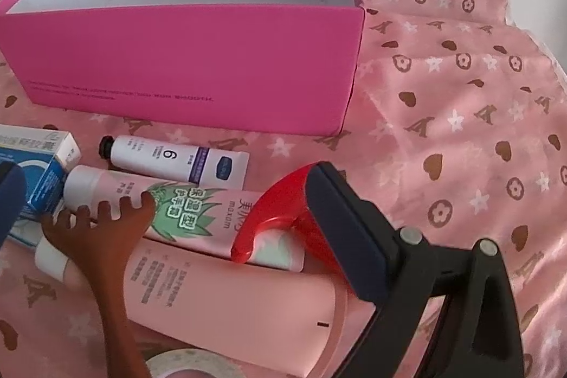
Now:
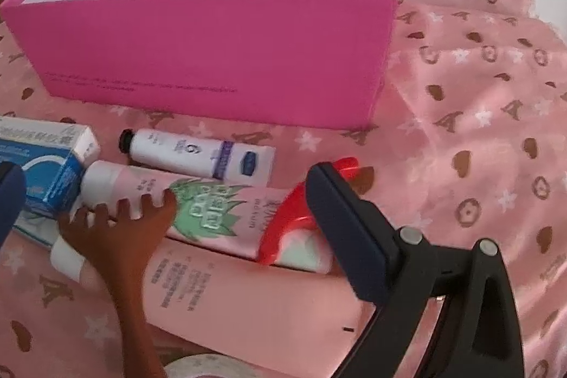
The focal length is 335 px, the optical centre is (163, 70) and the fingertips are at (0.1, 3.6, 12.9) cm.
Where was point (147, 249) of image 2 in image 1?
[126, 249]
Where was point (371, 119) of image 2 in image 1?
[343, 125]
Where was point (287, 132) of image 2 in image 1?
[261, 138]
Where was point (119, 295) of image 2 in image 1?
[101, 293]
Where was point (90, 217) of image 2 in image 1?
[72, 218]
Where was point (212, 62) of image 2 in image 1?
[187, 71]
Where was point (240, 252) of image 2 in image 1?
[215, 251]
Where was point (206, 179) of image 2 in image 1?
[183, 183]
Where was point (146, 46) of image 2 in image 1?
[125, 56]
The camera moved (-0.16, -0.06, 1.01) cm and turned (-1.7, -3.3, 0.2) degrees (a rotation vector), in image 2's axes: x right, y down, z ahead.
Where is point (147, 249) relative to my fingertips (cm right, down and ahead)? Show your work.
In image 1: (126, 249)
Lens distortion: large, but it has little effect on this depth
With the camera's turn undone = (126, 249) rotated by (1.7, 3.3, -0.2) degrees = (146, 236)
Parallax in y = 236 − 249 = -13 px
Pixels from centre = 236 − 70 = 166 px
Depth = (focal length × move down − pixels from centre × move ahead) ÷ parallax = (335 × (-0.06) − 166 × 1.01) ÷ (-13) = (-20.1 − 167.66) ÷ (-13) = -187.76 ÷ (-13) = 14.4 cm
Right of the camera ≈ -0.8 cm
Down from the camera ≈ 8.6 cm
Offset = (right, down, depth) − fingertips = (-0.8, 8.6, 14.4) − (0.1, 3.6, 12.9) = (-0.9, 5.0, 1.5) cm
Between the fingers? no
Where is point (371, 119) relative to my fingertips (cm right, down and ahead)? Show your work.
In image 1: (343, 125)
Lens distortion: too large to triangulate
Depth by eye ≈ 19.0 cm
Right of the camera ≈ 13.8 cm
Down from the camera ≈ 3.2 cm
Offset = (right, down, depth) − fingertips = (13.8, 3.2, 19.0) − (0.1, 3.6, 12.9) = (13.7, -0.4, 6.1) cm
Between the fingers? no
